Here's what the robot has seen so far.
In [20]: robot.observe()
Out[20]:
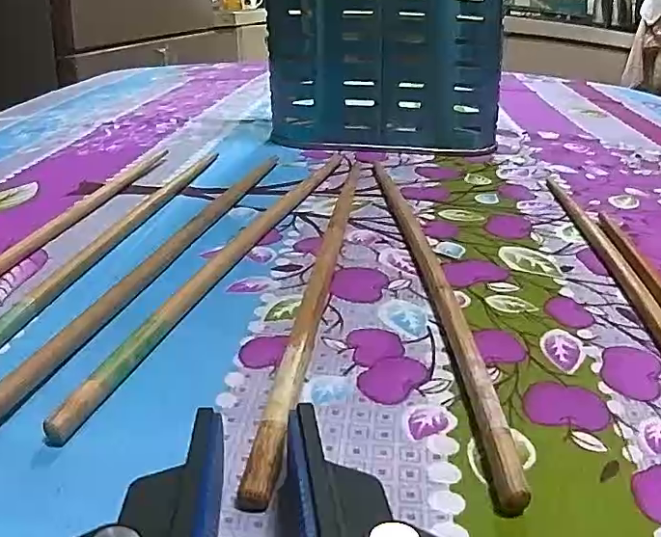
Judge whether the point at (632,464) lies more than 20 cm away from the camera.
no
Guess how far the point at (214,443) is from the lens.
10.7 cm
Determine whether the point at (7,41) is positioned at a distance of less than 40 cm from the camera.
no
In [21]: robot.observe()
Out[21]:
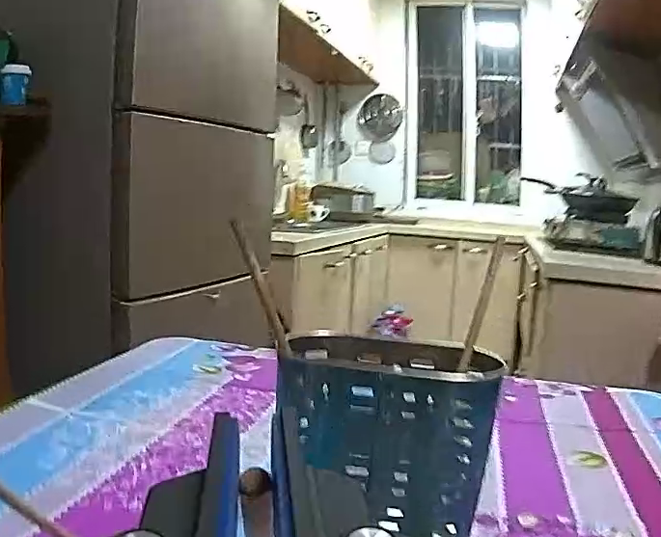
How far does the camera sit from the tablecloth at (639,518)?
41.3 cm
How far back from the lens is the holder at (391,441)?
35.6 cm
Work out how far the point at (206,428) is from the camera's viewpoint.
57.1 cm
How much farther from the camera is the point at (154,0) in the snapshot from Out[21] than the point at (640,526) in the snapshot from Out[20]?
87.6 cm
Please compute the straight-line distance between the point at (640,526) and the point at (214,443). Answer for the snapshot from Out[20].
9.2 cm
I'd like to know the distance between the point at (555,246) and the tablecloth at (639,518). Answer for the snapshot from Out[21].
193.3 cm
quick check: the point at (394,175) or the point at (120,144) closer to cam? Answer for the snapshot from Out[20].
the point at (394,175)
